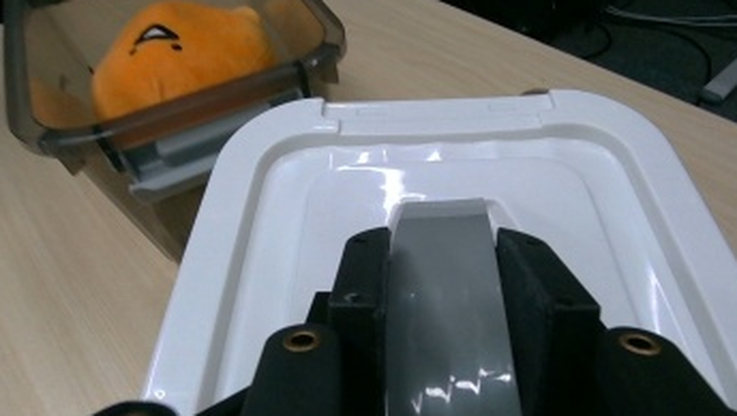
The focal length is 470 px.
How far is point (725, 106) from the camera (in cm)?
148.0
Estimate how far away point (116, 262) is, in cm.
31.7
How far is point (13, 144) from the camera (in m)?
0.403
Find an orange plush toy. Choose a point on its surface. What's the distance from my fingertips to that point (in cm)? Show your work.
Where the fingertips would meet: pixel (432, 259), depth ~ 11.2 cm
Orange plush toy: pixel (189, 43), depth ~ 29.0 cm
Ahead = object depth - fingertip depth = 29.0 - 11.2 = 17.8 cm
Right of the fingertips ~ -13.8 cm
Down from the fingertips ~ -12.4 cm
Total distance = sqrt(ahead**2 + right**2 + down**2) = sqrt(17.8**2 + (-13.8)**2 + (-12.4)**2) = 25.7 cm
